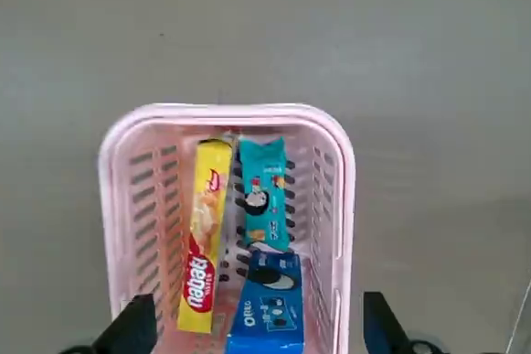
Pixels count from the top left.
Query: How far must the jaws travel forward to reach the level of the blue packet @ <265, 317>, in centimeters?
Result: About 14 centimeters.
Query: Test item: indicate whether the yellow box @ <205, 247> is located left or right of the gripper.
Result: Left.
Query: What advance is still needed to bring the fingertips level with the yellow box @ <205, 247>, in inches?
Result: About 7 inches.
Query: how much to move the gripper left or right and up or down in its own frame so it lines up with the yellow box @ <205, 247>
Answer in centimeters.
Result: 7 centimeters left, 4 centimeters down.
